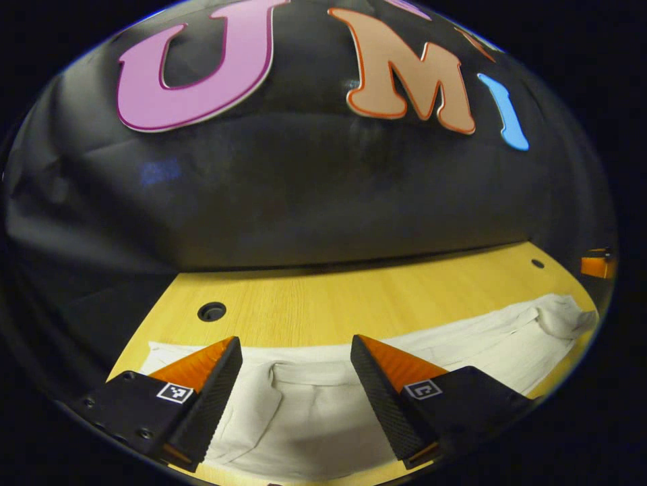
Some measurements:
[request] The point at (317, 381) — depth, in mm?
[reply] about 185 mm
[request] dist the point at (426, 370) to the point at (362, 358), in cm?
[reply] about 4.1 cm
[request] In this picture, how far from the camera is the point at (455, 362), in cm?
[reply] about 18.2 cm
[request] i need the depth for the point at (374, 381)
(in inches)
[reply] about 3.3 in
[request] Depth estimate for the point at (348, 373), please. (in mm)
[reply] about 192 mm
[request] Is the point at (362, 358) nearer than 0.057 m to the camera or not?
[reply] no
